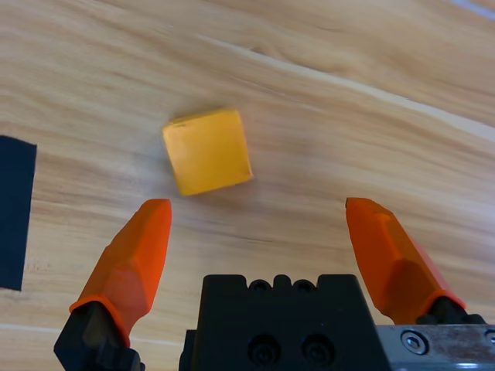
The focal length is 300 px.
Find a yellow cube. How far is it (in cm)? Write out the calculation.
Position in the image: (206, 148)
Edge pixels: (170, 159), (245, 143)
Size in the image = sqrt((245 - 170)^2 + (159 - 143)^2) = 77 px
Actual size ≈ 4.0 cm
Depth = focal length * actual size / size in the image = 300 * 4.0 / 77 = 15.6 cm
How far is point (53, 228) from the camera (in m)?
0.196
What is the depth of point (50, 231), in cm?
19.6
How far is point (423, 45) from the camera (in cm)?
20.0
